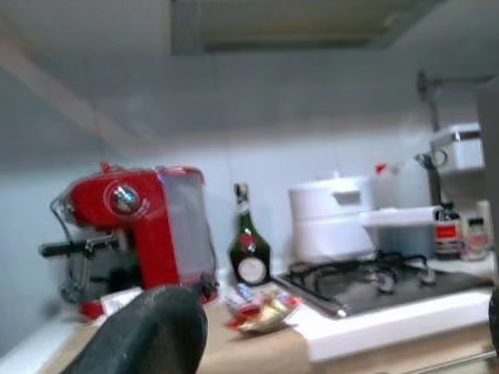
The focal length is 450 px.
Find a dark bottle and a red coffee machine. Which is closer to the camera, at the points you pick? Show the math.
Dark bottle: at (250, 251), depth ≈ 101.7 cm
Red coffee machine: at (142, 220), depth ≈ 85.0 cm
Depths: 85.0 < 101.7
Closer: red coffee machine
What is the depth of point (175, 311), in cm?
8.4
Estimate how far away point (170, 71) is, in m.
1.049
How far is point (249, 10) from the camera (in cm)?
87.9
